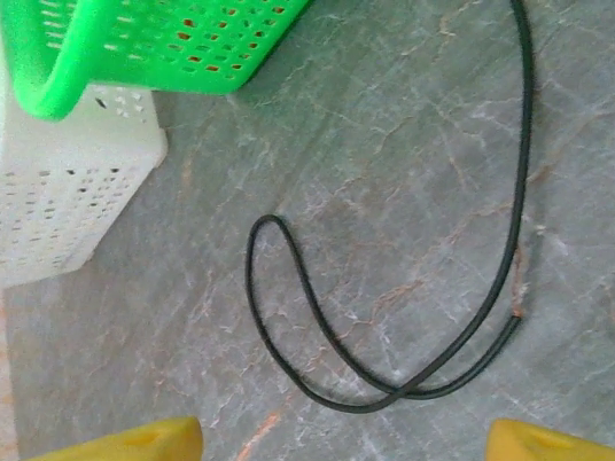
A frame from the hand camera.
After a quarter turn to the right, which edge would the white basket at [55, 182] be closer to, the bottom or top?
top
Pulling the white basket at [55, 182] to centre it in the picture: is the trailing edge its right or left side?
left
